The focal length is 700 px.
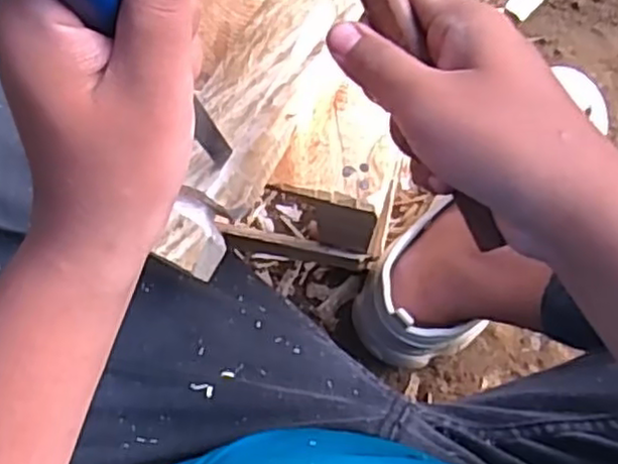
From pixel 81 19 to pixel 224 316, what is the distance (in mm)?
253

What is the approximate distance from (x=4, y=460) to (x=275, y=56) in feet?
0.825

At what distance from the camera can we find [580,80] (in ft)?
2.038

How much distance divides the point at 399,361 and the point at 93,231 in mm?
390

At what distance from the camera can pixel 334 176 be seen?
417 mm

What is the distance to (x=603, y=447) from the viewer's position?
363 mm

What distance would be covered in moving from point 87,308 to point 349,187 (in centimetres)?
20.5

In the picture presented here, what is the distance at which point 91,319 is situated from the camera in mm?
250

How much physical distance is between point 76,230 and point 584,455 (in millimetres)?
274

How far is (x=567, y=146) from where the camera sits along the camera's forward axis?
0.265 metres

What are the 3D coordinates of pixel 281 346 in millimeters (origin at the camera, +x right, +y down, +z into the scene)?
(-18, 71, 437)

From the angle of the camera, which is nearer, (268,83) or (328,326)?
(268,83)

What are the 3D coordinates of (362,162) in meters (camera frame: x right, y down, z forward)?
(0.030, -0.041, 0.418)

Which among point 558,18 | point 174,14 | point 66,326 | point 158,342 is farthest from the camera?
point 558,18

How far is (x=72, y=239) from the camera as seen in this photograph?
0.237 metres

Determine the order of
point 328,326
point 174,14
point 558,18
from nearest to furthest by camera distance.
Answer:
point 174,14, point 328,326, point 558,18

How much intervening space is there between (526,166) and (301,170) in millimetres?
177

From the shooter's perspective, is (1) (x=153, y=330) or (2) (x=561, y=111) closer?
(2) (x=561, y=111)

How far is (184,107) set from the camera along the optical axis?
0.232m

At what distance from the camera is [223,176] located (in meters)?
0.379

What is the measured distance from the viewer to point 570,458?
0.370m

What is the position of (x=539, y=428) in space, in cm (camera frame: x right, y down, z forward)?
(12.1, 10.4, 39.4)

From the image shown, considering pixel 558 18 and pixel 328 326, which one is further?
pixel 558 18
